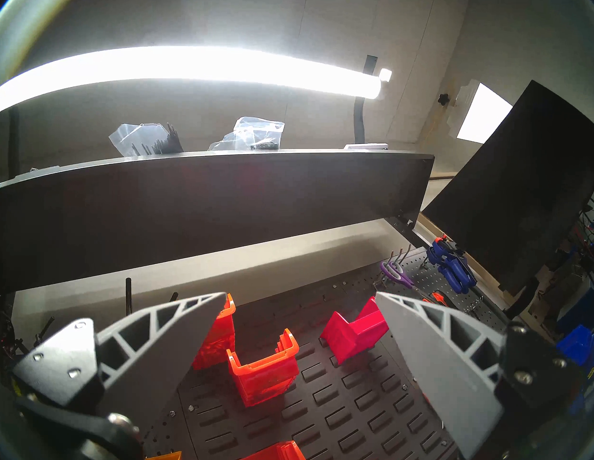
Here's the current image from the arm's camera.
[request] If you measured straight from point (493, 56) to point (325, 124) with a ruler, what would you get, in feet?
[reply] 6 feet.
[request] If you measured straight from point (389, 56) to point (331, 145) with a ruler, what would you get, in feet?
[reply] 3 feet.
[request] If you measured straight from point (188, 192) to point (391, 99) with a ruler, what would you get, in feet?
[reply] 7 feet.
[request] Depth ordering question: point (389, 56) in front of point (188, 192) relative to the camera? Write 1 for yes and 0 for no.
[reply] 0
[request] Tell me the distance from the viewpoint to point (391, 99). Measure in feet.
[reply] 7 feet.
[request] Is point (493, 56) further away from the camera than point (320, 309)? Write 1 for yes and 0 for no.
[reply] 1
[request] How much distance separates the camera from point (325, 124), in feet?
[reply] 6 feet.
